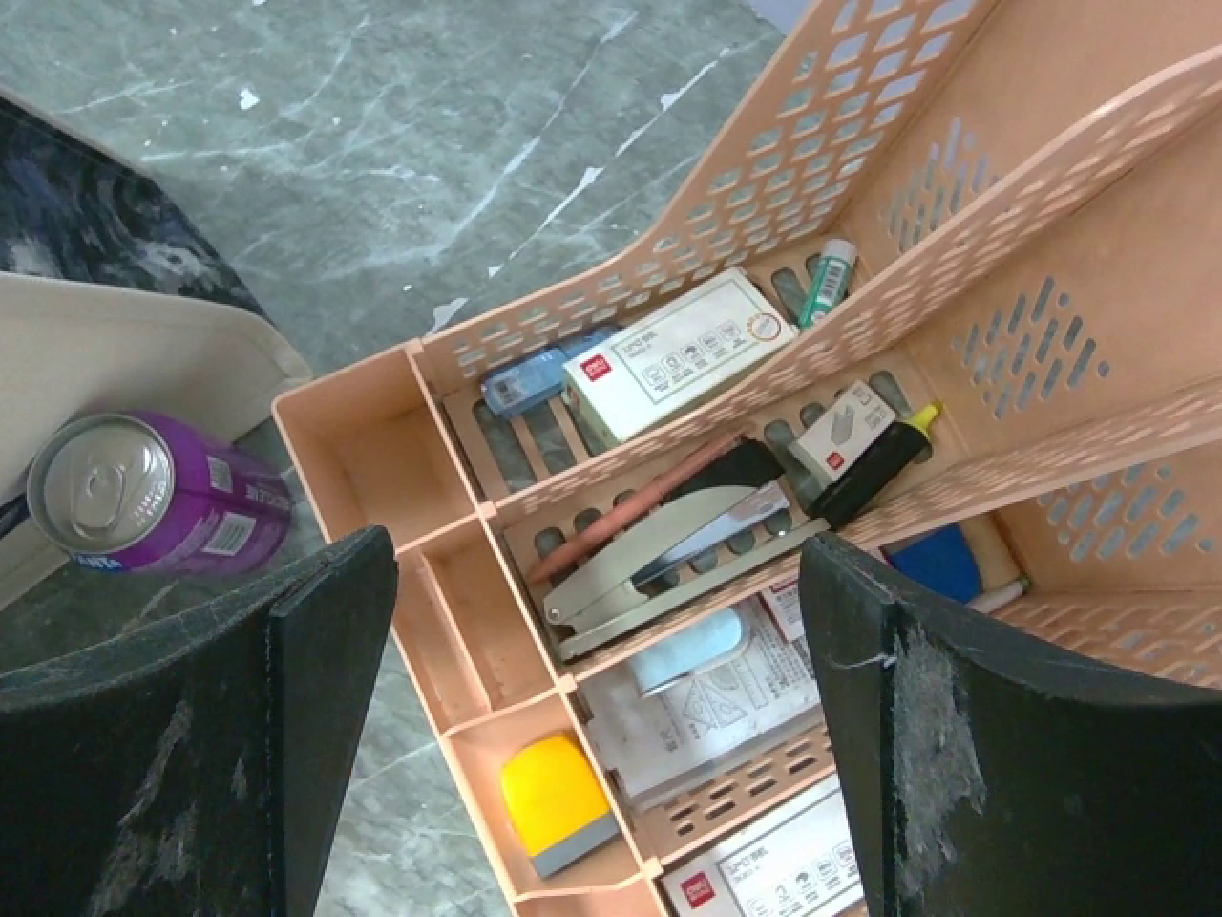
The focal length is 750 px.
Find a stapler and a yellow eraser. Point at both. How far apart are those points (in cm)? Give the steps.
Stapler: pixel (669, 554), depth ≈ 38.0 cm
Yellow eraser: pixel (545, 799), depth ≈ 33.7 cm
Offset in the image plane ≈ 12.0 cm
Depth offset = 38.0 − 33.7 = 4.3 cm
Straight-line distance = √(offset in the image plane² + depth offset²) = √(12.0² + 4.3²) = 12.7 cm
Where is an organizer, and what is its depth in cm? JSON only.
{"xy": [365, 409], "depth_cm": 37.6}
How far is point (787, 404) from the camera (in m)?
0.428
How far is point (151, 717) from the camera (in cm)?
6.9
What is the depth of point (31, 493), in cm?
27.9
